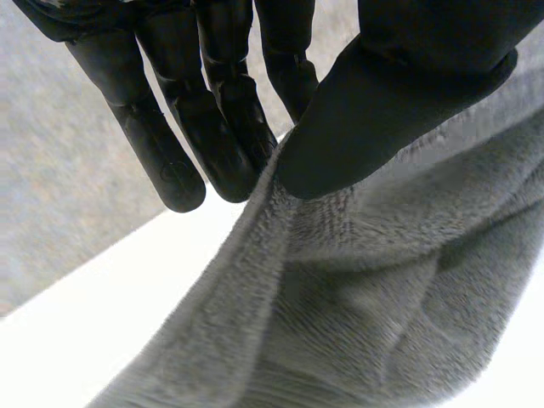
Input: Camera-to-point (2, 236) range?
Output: approximately 569 millimeters
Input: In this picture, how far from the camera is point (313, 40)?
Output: approximately 760 millimeters
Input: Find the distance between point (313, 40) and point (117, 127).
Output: approximately 469 millimeters
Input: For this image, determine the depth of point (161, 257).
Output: approximately 539 millimeters
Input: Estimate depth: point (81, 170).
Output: approximately 602 millimeters
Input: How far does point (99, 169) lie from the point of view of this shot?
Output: approximately 615 millimeters
